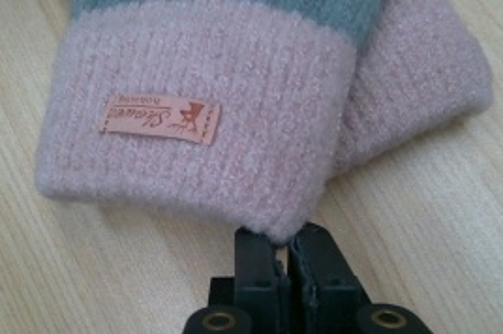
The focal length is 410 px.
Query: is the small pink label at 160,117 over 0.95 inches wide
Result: No
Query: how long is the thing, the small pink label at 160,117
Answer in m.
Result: Approximately 0.031 metres
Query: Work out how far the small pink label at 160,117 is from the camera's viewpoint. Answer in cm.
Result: Approximately 10.7 centimetres
